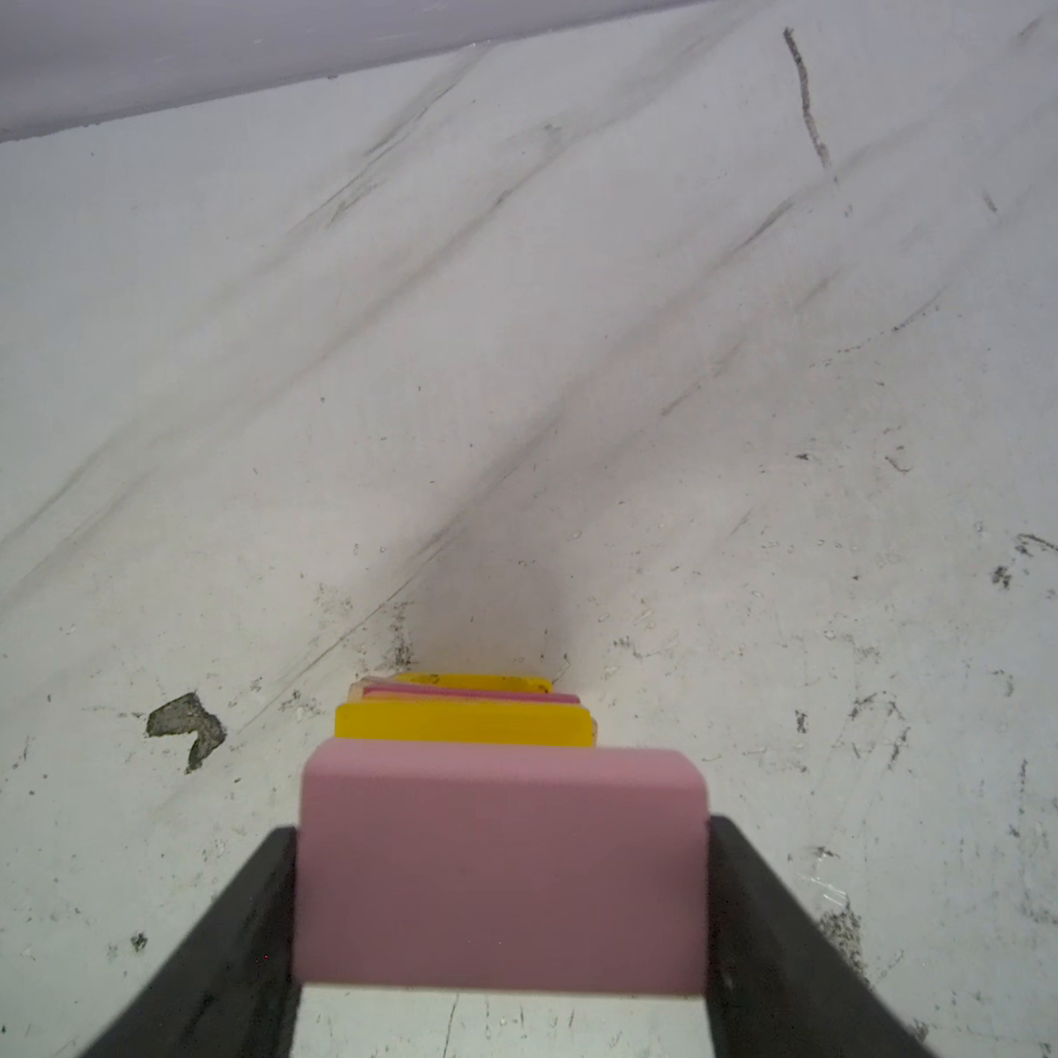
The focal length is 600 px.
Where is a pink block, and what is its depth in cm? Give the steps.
Pixel: (489, 865)
Edge pixels: (297, 859), (706, 874)
Span in the image = sqrt((706 - 297)^2 + (874 - 859)^2) = 409 px
True span: about 5.9 cm
Distance from the camera = focal length * true span / span in the image = 600 * 5.9 / 409 = 8.7 cm
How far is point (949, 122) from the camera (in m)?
0.267
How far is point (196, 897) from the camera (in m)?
0.224
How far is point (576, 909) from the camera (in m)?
0.085
